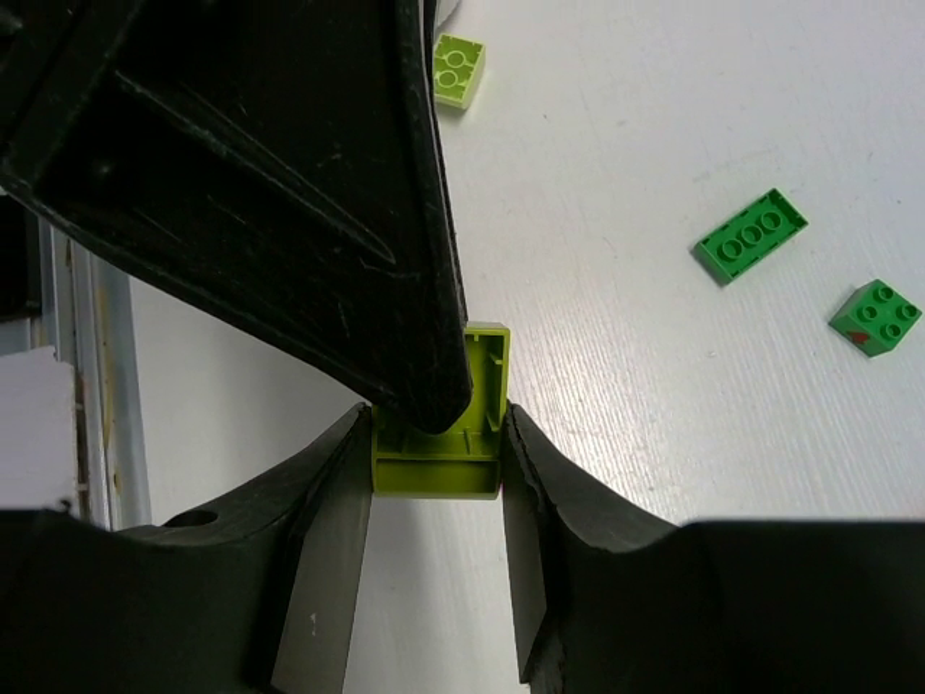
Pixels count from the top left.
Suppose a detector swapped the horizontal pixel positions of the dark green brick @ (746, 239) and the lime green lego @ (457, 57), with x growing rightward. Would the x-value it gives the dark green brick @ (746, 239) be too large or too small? Too small.
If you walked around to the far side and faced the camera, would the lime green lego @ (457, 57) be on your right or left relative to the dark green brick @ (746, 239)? Right.
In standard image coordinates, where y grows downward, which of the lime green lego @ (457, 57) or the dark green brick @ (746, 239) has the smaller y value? The lime green lego.
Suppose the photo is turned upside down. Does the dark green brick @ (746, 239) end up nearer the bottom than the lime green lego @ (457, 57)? No.
